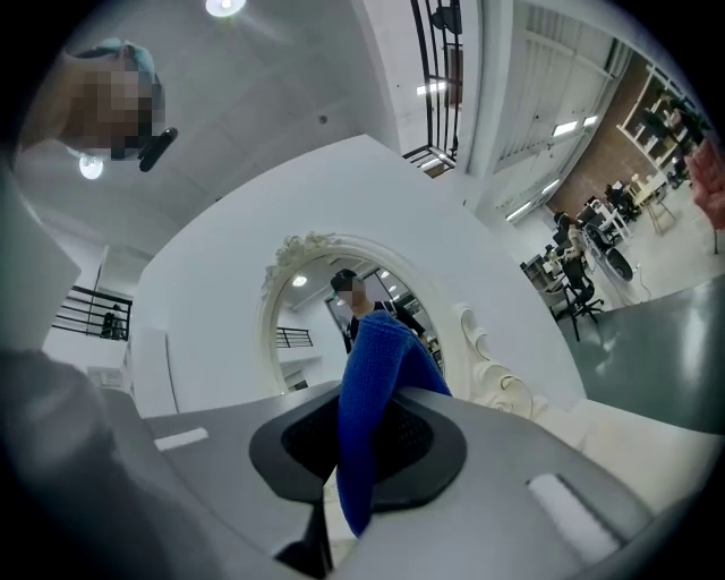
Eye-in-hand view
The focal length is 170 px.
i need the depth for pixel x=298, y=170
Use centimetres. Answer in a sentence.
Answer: Pixel x=298, y=170 has a depth from the camera of 69.6 centimeters.
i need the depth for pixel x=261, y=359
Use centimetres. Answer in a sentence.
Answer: Pixel x=261, y=359 has a depth from the camera of 43.5 centimeters.
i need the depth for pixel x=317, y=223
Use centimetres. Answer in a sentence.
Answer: Pixel x=317, y=223 has a depth from the camera of 54.5 centimeters.
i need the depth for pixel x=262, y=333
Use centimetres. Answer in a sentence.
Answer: Pixel x=262, y=333 has a depth from the camera of 46.1 centimeters.
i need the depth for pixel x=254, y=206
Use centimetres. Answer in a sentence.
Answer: Pixel x=254, y=206 has a depth from the camera of 70.9 centimeters.
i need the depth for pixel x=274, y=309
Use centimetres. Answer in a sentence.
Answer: Pixel x=274, y=309 has a depth from the camera of 50.2 centimeters.
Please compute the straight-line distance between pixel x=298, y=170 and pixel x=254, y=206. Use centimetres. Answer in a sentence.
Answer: The straight-line distance between pixel x=298, y=170 and pixel x=254, y=206 is 28.0 centimeters.
